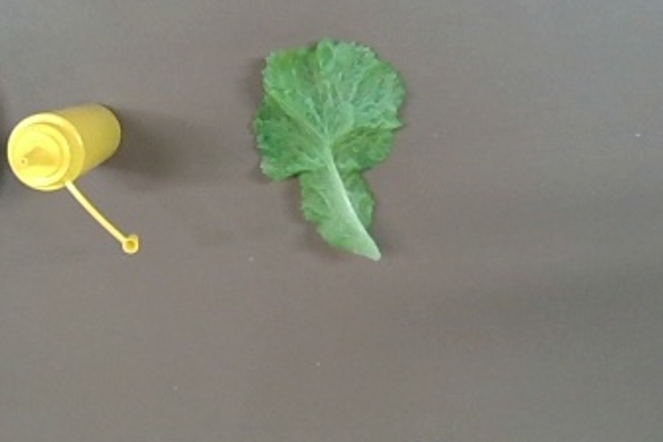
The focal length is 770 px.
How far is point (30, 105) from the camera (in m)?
0.60
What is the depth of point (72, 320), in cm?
63.5
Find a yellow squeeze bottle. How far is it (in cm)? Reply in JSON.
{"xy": [58, 147], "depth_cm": 45.7}
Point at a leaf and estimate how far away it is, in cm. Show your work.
Location: (326, 121)
Opposite edges: (311, 219), (341, 41)
Size in pixels = sqrt((341 - 311)^2 + (219 - 41)^2) = 181 px
Real size: about 13.9 cm
Depth = focal length * real size / size in pixels = 770 * 13.9 / 181 = 59.1 cm
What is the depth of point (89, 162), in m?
0.51
